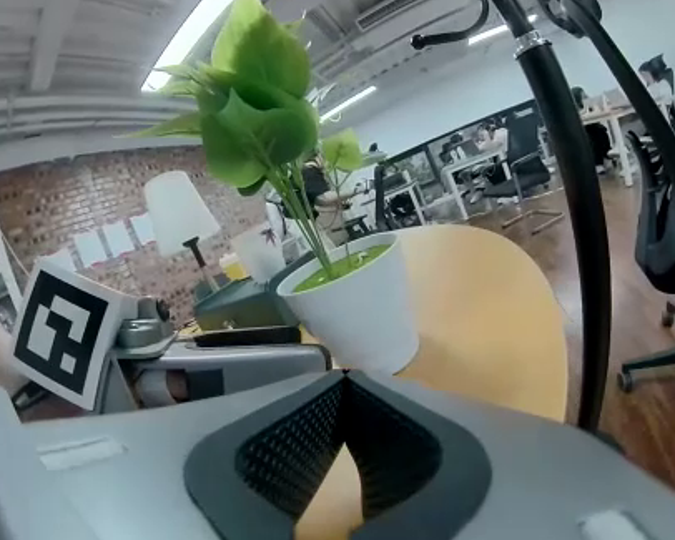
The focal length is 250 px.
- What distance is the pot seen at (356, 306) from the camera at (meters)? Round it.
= 0.15
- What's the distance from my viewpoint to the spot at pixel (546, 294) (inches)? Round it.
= 7
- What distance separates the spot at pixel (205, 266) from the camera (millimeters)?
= 574
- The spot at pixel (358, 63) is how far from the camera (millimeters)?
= 2864
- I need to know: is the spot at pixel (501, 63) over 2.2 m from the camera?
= Yep
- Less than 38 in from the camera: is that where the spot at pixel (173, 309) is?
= Nope
